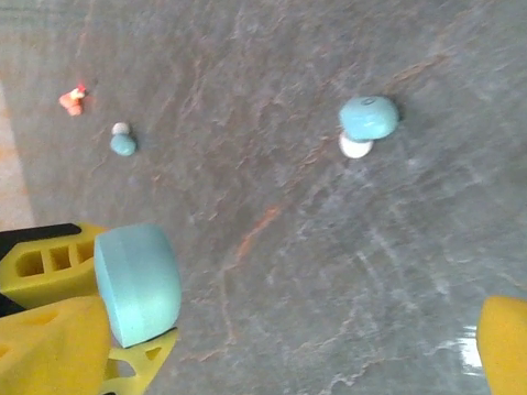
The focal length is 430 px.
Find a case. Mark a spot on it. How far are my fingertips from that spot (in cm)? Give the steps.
Where the fingertips would meet: at (293, 316), depth ≈ 9.3 cm
Case: at (136, 283), depth ≈ 15.1 cm
Forward = object depth - fingertip depth = 15.1 - 9.3 = 5.8 cm
Right of the fingertips ≈ -5.5 cm
Down from the fingertips ≈ 1.0 cm
Total distance = sqrt(forward^2 + right^2 + down^2) = sqrt(5.8^2 + (-5.5)^2 + 1.0^2) = 8.1 cm
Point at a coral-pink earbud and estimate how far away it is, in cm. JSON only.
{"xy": [73, 99], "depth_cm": 39.8}
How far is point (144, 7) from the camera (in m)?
0.284
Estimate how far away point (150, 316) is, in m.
0.154
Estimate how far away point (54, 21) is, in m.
0.430
